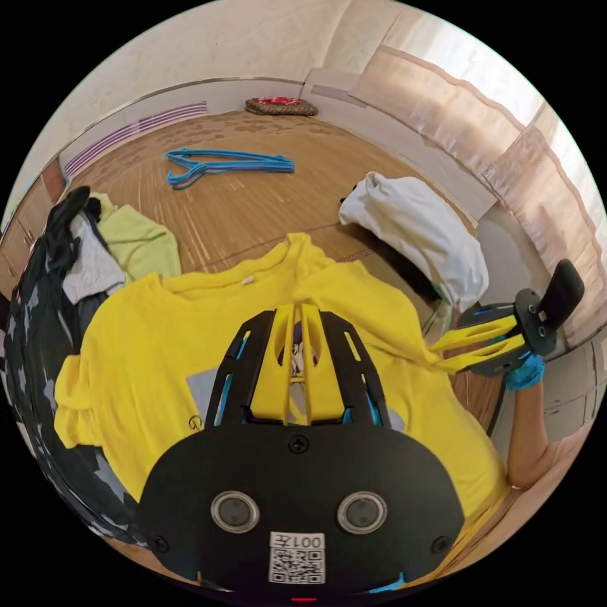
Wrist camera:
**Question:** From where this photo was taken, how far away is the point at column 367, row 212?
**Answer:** 30.3 cm

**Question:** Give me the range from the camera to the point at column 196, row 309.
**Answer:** 20.7 cm

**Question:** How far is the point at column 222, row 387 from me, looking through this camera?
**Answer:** 6.7 cm

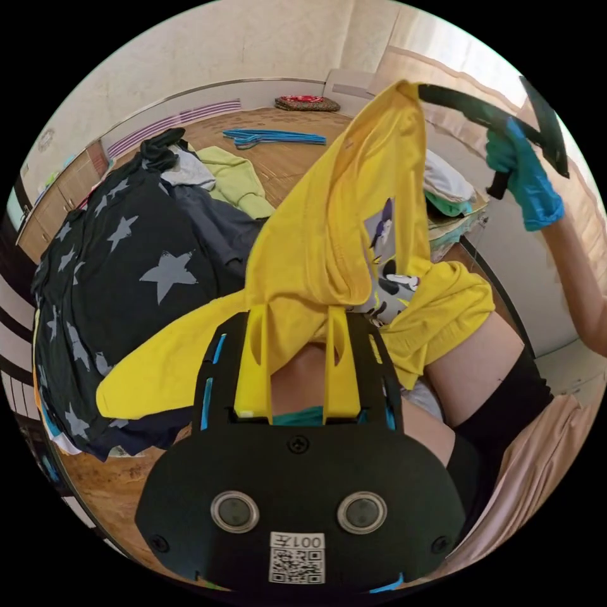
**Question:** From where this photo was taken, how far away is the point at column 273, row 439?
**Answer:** 4.7 cm

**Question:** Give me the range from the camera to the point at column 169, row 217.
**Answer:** 22.5 cm

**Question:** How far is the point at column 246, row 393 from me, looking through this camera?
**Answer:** 6.6 cm

